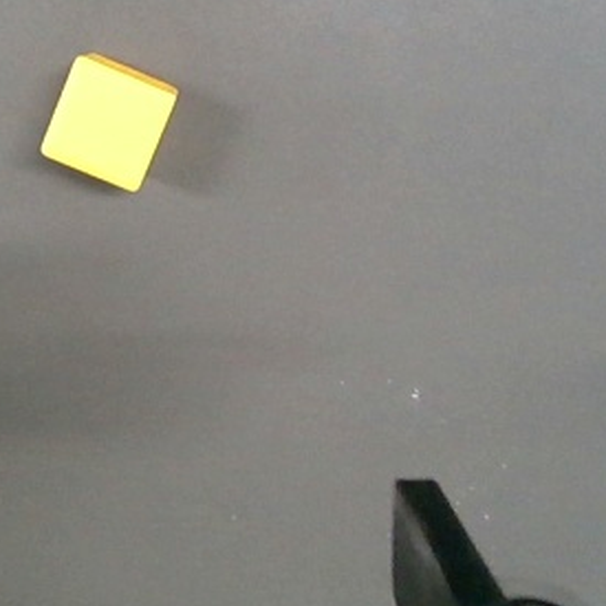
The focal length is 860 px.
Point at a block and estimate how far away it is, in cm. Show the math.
Position in the image: (109, 122)
Opposite edges: (86, 175), (130, 69)
Apparent size = sqrt((130 - 86)**2 + (175 - 69)**2) = 115 px
Physical size ~ 5.4 cm
Depth = focal length * physical size / apparent size = 860 * 5.4 / 115 = 40.4 cm
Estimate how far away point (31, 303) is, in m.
0.467
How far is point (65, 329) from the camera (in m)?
0.470
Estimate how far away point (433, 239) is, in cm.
45.9
